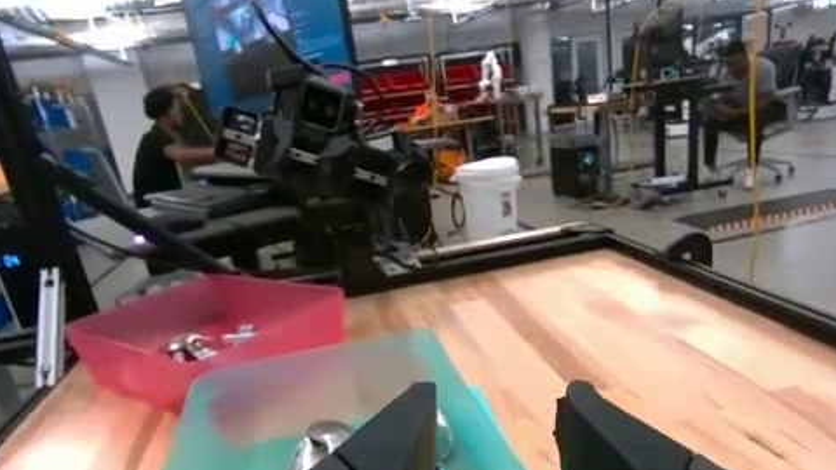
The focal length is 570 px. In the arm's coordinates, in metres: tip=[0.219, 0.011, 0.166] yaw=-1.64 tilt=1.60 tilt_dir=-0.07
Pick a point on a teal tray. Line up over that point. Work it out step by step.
Teal tray: pixel (227, 451)
Spot straight below the gripper: below the picture
Offset right in the picture: about -0.192 m
Offset up in the picture: about 0.255 m
Picture right, in the arm's axes = (cos(yaw), sin(yaw)) = (cos(-1.64), sin(-1.64)) = (-0.069, -0.998)
Picture up, in the arm's axes = (-sin(yaw), cos(yaw)) = (0.998, -0.069)
Move = offset right * picture right + offset up * picture up = -0.192 * (-0.069, -0.998) + 0.255 * (0.998, -0.069) = (0.268, 0.174) m
Target = tip + move = (0.219, 0.011) + (0.268, 0.174) = (0.487, 0.185) m
Length of the move = sqrt(0.268^2 + 0.174^2) = 0.320 m
Already lined up (within 0.02 m)? 0.320 >= 0.02, so no
